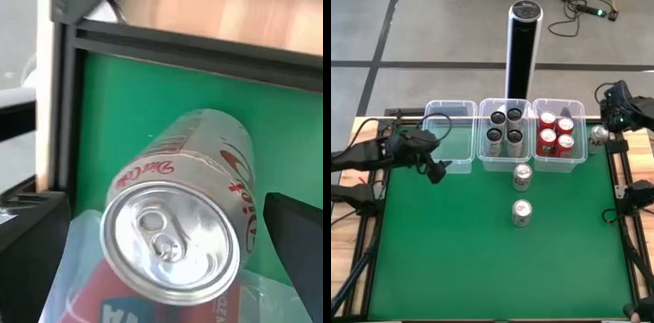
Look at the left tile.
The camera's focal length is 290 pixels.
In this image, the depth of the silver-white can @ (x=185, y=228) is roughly 10.6cm.
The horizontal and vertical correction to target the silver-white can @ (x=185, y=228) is 0.4cm right and 0.5cm down.
